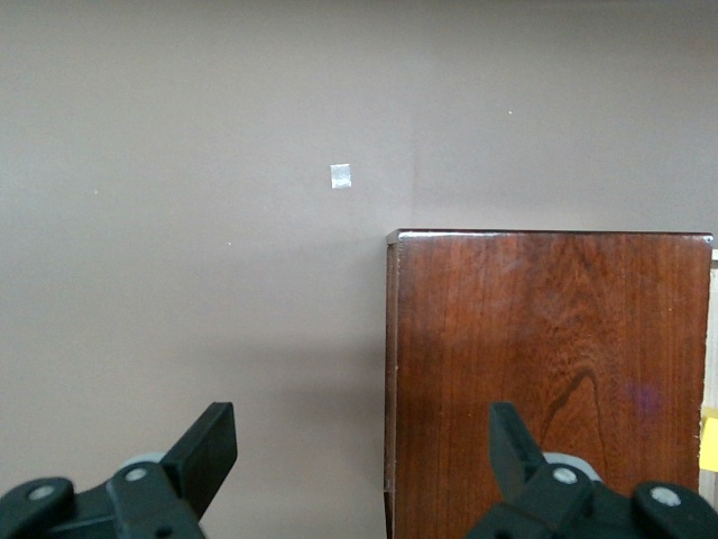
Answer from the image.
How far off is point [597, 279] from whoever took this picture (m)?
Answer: 0.349 m.
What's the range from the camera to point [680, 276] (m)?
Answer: 0.349 m.
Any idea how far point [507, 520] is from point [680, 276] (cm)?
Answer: 35.3 cm.
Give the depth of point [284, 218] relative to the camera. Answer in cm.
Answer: 55.4 cm.
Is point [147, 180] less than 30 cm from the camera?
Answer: Nope.
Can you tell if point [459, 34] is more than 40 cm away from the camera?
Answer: Yep.
